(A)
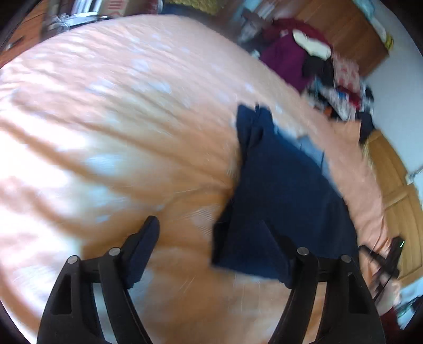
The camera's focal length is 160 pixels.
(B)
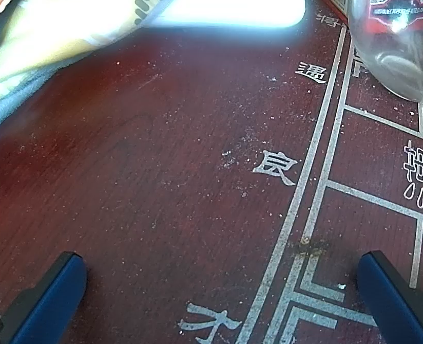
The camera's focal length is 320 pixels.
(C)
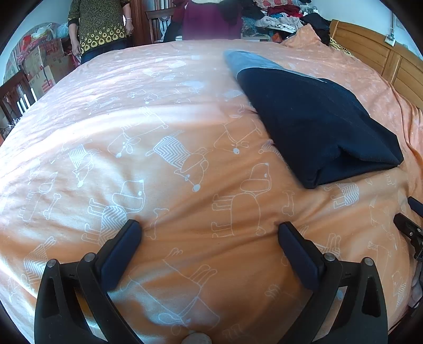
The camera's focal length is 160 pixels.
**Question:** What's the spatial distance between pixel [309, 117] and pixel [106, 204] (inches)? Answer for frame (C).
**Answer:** around 7.2 in

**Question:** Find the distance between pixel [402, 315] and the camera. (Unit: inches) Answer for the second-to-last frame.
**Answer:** around 2.5 in

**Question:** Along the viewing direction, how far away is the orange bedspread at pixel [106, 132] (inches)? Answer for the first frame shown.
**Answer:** around 4.6 in

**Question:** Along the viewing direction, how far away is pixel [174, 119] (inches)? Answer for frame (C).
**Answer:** around 6.0 in

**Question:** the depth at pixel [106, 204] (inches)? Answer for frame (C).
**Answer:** around 3.8 in

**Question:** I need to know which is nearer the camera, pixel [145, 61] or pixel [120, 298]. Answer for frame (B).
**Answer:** pixel [120, 298]

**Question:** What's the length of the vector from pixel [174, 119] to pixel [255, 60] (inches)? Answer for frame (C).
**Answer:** around 9.4 in

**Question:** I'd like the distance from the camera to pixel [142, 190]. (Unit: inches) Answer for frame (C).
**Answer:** around 4.1 in

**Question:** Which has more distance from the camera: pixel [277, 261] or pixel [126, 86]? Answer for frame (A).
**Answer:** pixel [126, 86]

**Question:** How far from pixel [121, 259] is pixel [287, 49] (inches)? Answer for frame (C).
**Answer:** around 43.5 in

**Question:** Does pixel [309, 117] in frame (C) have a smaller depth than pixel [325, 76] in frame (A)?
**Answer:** yes

